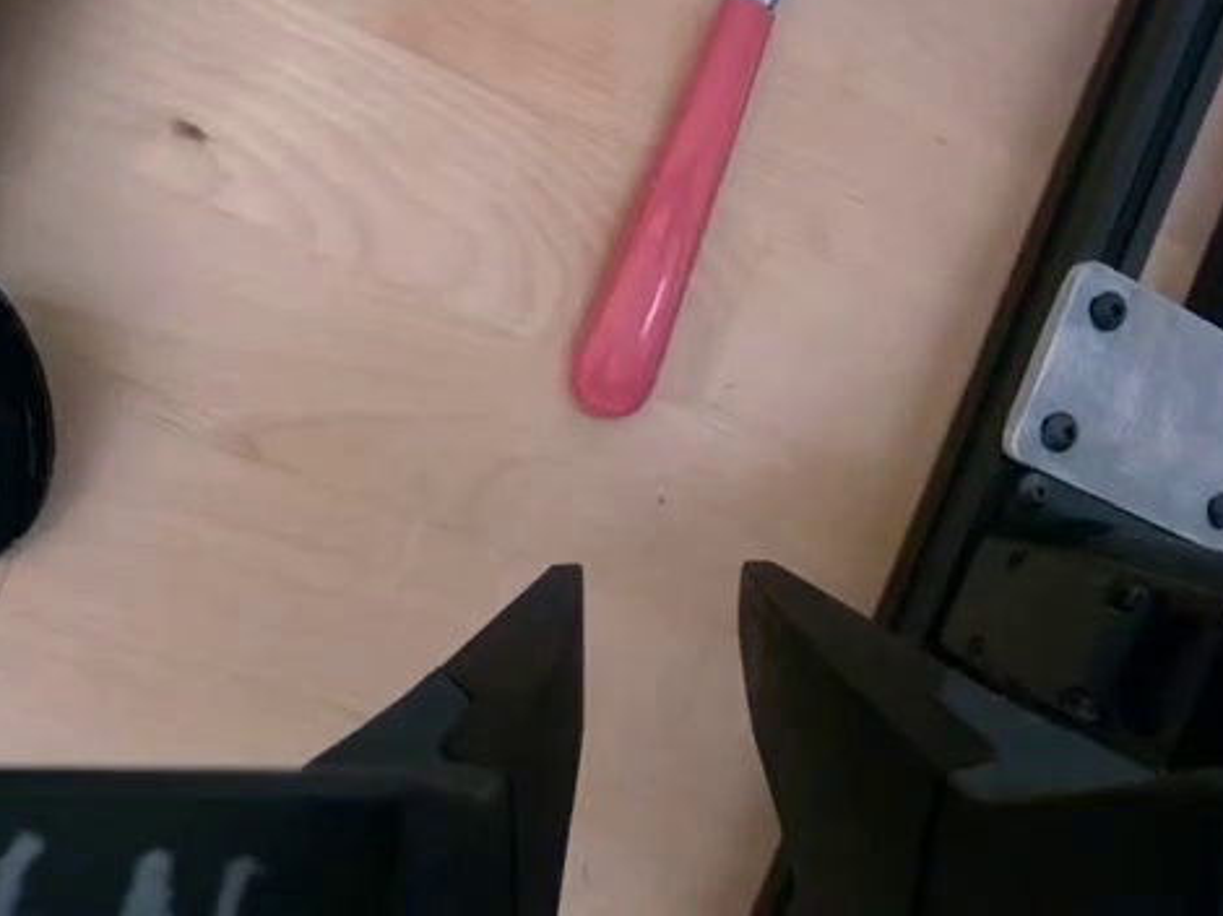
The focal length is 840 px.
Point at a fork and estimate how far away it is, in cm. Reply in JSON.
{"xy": [670, 212], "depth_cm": 17.9}
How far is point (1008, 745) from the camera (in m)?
0.060
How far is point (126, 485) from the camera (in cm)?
17.1
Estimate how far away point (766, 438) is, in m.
0.196
